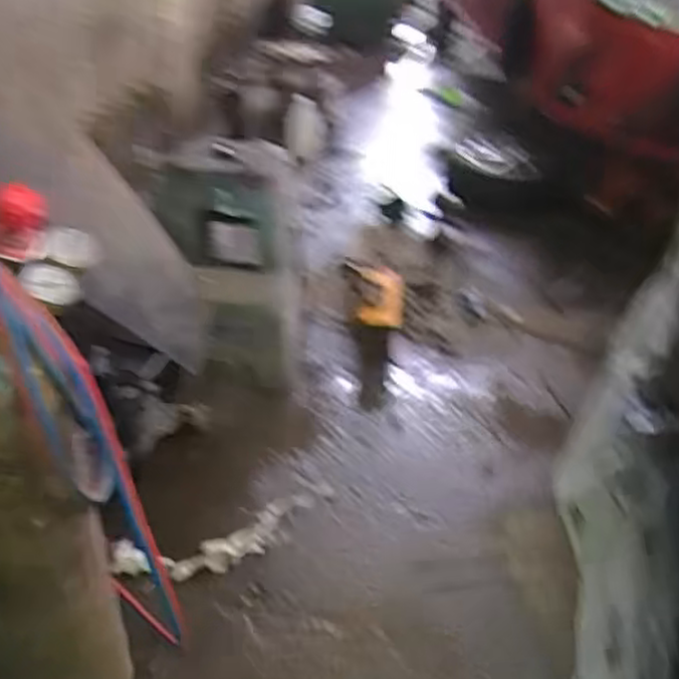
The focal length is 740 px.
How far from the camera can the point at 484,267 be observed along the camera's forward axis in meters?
2.91

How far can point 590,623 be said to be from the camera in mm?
1400

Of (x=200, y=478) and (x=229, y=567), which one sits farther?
(x=200, y=478)

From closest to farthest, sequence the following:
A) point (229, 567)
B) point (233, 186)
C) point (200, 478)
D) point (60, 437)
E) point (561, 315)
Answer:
point (60, 437)
point (229, 567)
point (200, 478)
point (233, 186)
point (561, 315)

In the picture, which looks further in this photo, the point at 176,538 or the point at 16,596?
the point at 176,538

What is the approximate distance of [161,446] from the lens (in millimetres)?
1901

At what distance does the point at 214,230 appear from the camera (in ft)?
7.90

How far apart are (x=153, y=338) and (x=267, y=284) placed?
1.613ft

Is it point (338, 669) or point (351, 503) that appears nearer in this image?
point (338, 669)

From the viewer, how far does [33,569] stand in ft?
3.64

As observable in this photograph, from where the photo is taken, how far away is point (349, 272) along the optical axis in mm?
2774

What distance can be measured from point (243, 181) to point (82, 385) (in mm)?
1214

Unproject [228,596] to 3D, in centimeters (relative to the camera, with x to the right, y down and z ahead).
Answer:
(-25.2, 58.2, 165.4)

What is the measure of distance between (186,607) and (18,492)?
2.361ft

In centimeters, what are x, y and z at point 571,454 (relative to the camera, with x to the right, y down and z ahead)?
(57.8, 28.8, 182.5)

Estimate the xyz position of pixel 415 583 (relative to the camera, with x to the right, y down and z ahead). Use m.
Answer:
(0.183, 0.588, 1.756)

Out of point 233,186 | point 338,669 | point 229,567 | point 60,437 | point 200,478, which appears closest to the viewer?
point 60,437

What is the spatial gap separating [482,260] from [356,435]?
1.12m

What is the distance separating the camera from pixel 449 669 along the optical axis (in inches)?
60.61

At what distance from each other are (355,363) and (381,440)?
406 mm

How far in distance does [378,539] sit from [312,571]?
7.66 inches

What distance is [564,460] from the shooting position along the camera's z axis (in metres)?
1.84

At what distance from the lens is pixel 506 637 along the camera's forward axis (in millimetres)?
1678
